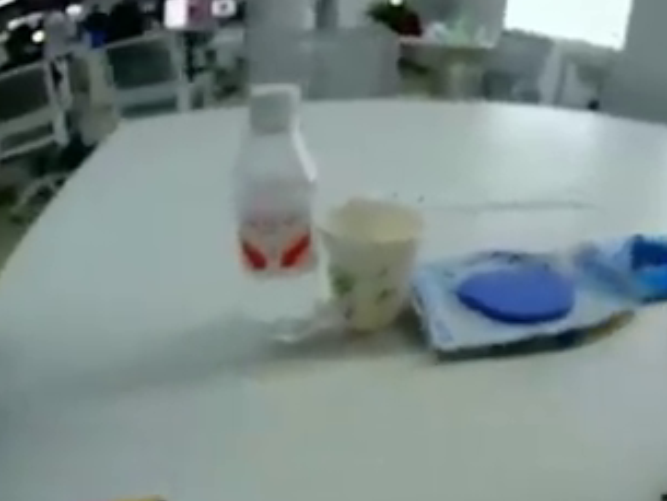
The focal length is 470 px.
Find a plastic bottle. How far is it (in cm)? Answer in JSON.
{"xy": [276, 178], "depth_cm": 26.1}
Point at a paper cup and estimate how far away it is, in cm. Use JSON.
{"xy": [368, 226], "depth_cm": 33.3}
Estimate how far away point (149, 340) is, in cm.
31.9
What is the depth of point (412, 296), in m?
0.376
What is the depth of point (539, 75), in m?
2.821
